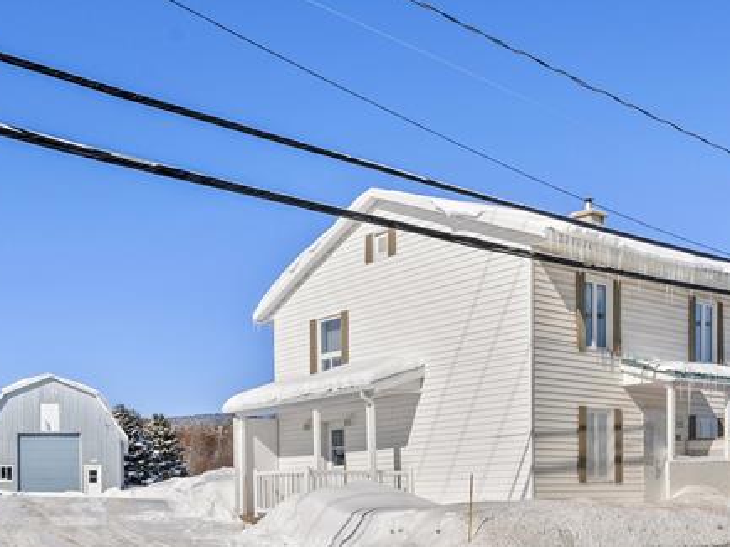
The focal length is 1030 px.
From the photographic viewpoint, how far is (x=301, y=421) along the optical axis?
2835 cm

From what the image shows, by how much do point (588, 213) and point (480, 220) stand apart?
12.6 ft

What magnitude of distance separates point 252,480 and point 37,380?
28028 mm

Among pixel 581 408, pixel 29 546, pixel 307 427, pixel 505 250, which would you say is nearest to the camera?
pixel 505 250

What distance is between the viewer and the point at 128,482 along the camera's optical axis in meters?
64.4

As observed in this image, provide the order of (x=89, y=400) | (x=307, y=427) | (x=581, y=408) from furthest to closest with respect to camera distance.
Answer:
(x=89, y=400)
(x=307, y=427)
(x=581, y=408)

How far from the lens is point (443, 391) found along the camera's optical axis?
23881 mm

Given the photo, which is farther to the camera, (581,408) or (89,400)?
(89,400)

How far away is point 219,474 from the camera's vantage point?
1431 inches

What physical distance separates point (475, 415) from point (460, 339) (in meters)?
1.80

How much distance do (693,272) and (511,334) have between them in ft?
19.1

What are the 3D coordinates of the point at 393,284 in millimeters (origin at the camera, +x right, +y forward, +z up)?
(723, 26022, -280)

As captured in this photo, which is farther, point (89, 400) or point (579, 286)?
point (89, 400)

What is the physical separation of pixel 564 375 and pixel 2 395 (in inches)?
1340

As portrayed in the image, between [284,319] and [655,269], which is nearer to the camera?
[655,269]

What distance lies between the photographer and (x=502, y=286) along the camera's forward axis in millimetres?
22802

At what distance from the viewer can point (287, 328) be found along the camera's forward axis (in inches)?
1199

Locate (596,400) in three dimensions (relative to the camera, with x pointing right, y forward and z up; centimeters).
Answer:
(530, 2341, -290)

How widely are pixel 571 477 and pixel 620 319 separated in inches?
161

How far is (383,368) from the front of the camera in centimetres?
2384

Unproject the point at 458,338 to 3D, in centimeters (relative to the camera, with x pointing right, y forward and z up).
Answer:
(217, 2367, -149)

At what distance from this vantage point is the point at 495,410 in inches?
888

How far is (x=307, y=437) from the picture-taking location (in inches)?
1105
